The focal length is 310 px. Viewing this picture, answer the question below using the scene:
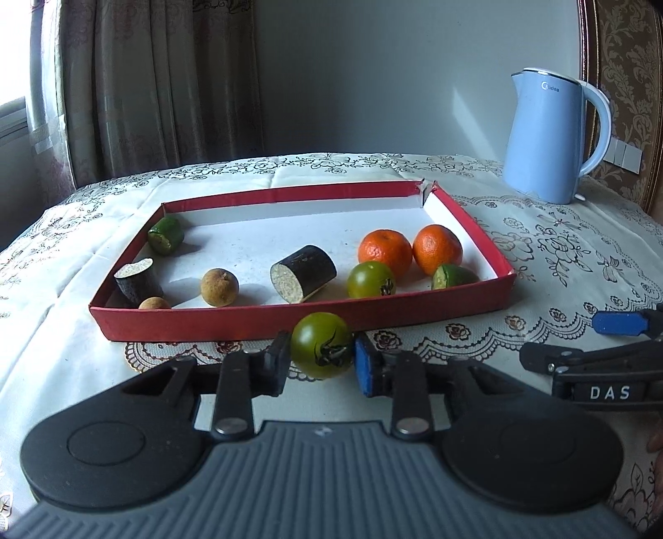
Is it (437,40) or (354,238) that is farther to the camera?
(437,40)

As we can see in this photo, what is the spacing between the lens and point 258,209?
13.48 inches

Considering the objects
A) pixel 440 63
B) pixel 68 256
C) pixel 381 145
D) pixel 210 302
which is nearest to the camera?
pixel 210 302

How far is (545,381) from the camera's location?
154 mm

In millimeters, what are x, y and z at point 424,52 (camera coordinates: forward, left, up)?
(856, -355, 735)

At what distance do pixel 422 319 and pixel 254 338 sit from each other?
115 mm

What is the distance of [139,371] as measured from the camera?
0.566 ft

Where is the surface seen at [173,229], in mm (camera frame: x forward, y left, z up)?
(284, 150, 34)

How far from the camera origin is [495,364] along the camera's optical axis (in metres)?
0.175

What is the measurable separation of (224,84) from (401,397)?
1237 millimetres

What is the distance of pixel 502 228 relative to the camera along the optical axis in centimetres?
33.8

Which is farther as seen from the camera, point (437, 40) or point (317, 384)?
point (437, 40)

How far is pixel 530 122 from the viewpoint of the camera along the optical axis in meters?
0.402

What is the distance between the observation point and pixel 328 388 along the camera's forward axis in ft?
0.556

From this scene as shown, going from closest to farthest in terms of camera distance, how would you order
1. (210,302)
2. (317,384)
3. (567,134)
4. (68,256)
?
(317,384) → (210,302) → (68,256) → (567,134)

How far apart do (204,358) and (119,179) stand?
23.30 inches

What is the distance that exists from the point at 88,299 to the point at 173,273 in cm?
9.3

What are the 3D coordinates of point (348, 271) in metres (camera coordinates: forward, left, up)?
(0.263, -0.022, -0.008)

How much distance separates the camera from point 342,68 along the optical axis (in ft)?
3.281

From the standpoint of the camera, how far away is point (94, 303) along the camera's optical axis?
179 millimetres

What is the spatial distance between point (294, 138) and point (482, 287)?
3.852 feet

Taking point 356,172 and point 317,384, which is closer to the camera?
point 317,384

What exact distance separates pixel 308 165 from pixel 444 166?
0.264 m
